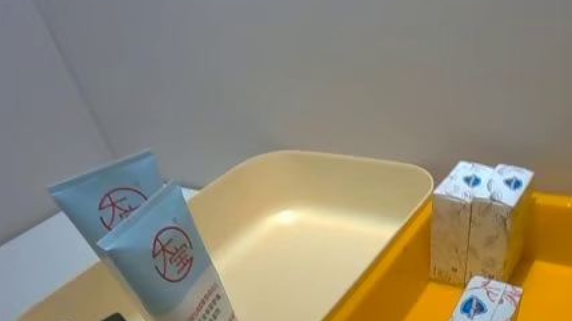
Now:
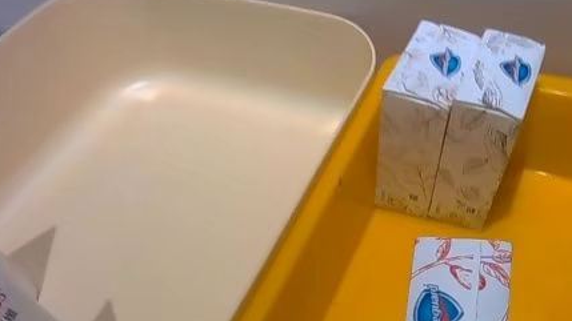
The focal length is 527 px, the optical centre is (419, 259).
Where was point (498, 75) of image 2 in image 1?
[501, 185]
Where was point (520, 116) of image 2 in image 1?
[512, 205]
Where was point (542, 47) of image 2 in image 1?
[531, 173]
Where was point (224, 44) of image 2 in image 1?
[341, 186]
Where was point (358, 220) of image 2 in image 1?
[416, 282]
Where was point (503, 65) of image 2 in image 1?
[505, 181]
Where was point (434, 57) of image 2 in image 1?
[464, 178]
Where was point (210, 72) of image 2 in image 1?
[329, 205]
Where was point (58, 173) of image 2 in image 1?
[227, 261]
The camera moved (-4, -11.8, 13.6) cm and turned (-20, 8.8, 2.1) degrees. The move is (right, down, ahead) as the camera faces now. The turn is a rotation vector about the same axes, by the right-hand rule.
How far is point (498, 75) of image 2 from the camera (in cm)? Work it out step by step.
Match in image 1: (501, 185)
Lens distortion: small
Without the rotation = (501, 185) rotated by (20, -8.8, -2.1) degrees = (417, -21)
Parallax in y = -21 − 75 = -96 px
Pixels from centre = -21 − 259 = -280 px
Depth = (focal length × move down − pixels from centre × move ahead) / parallax = (527 × (-11.8) − (-280) × 13.6) / (-96) = (-6218.6 − (-3808)) / (-96) = -2410.6 / (-96) = 25.1 cm
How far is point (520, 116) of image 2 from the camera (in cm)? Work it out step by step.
Match in image 1: (512, 205)
Lens distortion: small
Without the rotation = (512, 205) rotated by (20, -8.8, -2.1) degrees = (429, 4)
Parallax in y = 4 − 116 = -112 px
Pixels from centre = 4 − 259 = -255 px
Depth = (focal length × move down − pixels from centre × move ahead) / parallax = (527 × (-11.8) − (-255) × 13.6) / (-112) = (-6218.6 − (-3468)) / (-112) = -2750.6 / (-112) = 24.6 cm
